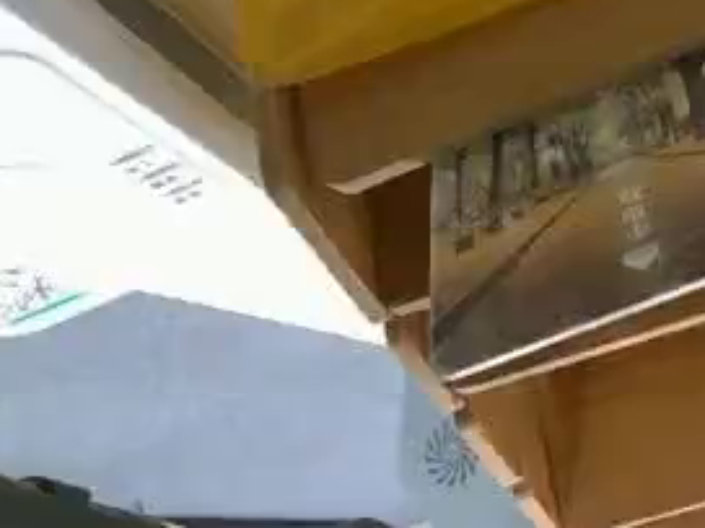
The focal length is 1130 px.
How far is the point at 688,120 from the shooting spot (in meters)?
0.14

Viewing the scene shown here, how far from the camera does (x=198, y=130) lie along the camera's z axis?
22.2 cm

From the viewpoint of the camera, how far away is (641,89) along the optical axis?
144 mm

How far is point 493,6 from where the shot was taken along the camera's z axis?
157mm

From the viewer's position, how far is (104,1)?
0.21 m

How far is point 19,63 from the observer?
7.47 inches

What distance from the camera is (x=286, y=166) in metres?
0.16

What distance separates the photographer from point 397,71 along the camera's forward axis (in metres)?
0.16

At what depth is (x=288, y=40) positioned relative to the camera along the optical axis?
17.0 cm
